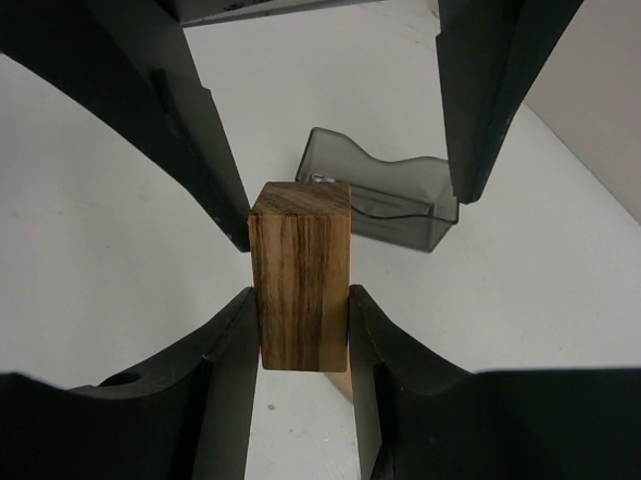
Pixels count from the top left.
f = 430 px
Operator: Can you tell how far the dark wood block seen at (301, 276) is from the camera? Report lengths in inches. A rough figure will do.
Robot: The depth is 5 in.
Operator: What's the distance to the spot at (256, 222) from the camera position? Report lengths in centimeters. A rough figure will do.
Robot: Roughly 12 cm.
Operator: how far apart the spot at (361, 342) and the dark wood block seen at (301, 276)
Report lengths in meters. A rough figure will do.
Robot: Estimated: 0.03 m.
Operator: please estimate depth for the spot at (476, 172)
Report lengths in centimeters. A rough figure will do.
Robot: Depth: 13 cm.
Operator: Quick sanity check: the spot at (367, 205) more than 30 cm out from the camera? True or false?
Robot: True.
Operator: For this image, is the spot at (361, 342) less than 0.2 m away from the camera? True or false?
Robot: True.
